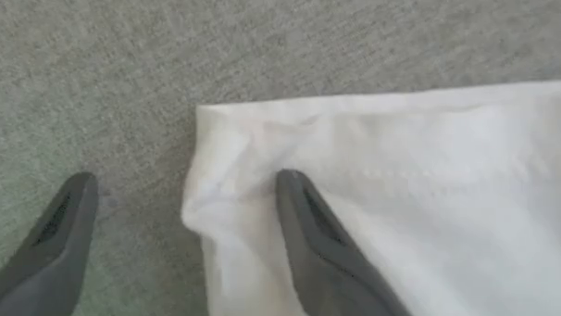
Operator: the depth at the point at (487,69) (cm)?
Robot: 10.7cm.
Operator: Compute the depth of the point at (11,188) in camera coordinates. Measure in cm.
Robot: 8.8cm.
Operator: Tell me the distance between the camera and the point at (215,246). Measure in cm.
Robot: 9.6cm.
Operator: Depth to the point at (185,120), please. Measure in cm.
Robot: 9.6cm.
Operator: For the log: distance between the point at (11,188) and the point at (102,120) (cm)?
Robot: 2.5cm.
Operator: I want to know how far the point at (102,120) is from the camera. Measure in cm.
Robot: 9.2cm.
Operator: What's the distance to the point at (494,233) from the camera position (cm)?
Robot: 11.0cm.
